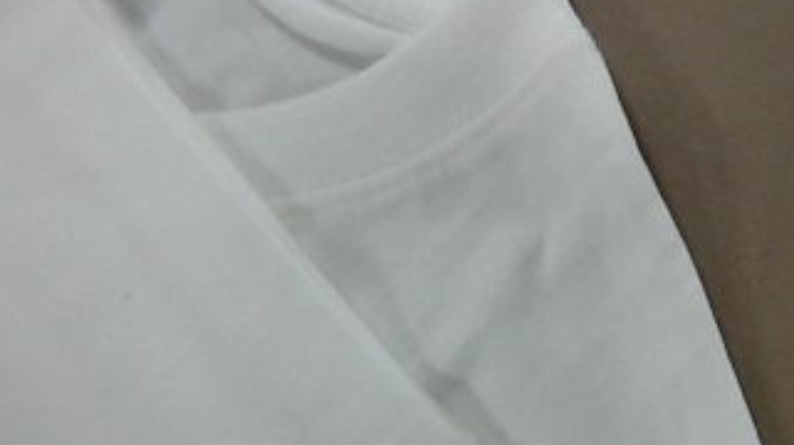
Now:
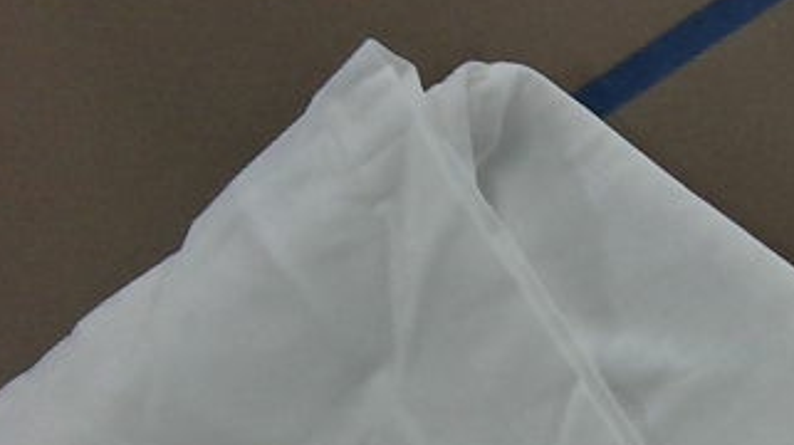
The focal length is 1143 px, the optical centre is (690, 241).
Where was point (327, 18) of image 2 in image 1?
out of view
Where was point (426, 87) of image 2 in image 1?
out of view
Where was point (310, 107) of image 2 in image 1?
out of view
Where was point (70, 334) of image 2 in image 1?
out of view
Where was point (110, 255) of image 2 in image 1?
out of view
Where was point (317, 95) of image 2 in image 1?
out of view
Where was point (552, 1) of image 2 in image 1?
out of view
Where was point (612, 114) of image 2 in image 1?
out of view
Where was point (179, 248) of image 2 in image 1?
out of view
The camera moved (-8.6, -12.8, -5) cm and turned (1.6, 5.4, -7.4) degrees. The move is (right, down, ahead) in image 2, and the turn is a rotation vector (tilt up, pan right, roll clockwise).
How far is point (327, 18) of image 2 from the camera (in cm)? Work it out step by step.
Match in image 1: out of view, so can't triangulate
Depth ≈ 30.6 cm
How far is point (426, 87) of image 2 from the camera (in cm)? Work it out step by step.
Match in image 1: out of view, so can't triangulate
Depth ≈ 29.9 cm
